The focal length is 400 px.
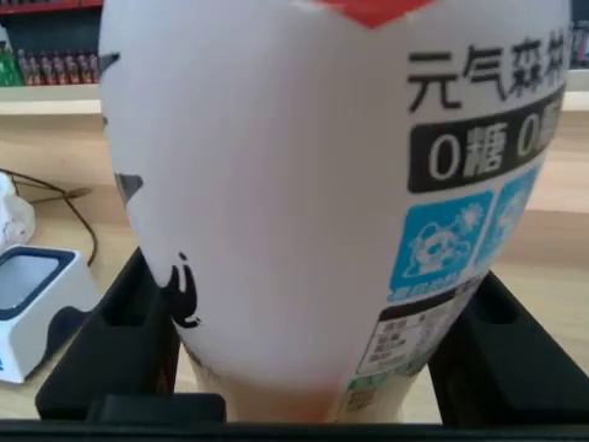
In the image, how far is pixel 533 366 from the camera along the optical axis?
0.07m

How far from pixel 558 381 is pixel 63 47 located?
2611mm

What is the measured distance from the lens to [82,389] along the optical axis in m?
0.07

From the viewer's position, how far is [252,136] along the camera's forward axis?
0.170 ft

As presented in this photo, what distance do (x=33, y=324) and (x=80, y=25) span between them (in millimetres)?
2233

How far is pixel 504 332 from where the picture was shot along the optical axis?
0.267 ft

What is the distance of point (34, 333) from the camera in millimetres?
327

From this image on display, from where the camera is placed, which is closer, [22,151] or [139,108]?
[139,108]

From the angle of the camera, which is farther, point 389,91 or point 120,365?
point 120,365

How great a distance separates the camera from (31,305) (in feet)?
1.06

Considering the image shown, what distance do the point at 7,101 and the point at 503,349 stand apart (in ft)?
2.32

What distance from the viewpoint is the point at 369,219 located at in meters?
0.06

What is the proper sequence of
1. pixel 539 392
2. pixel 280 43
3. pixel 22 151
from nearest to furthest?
pixel 280 43
pixel 539 392
pixel 22 151

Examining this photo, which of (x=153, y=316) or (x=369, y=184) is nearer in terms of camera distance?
(x=369, y=184)

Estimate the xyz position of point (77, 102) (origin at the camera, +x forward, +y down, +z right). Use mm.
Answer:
(527, -161, -294)

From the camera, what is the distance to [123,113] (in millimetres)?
59

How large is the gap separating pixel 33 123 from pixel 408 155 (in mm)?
814

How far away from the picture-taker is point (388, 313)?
2.70 inches

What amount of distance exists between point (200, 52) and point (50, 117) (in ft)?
2.51

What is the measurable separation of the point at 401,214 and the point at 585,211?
583 millimetres

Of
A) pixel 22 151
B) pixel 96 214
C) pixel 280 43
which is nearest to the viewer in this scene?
pixel 280 43

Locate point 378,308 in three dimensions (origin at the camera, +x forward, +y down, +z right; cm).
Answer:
(6.7, 1.4, 1.4)

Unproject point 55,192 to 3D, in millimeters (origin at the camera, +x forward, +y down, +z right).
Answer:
(687, -51, -424)
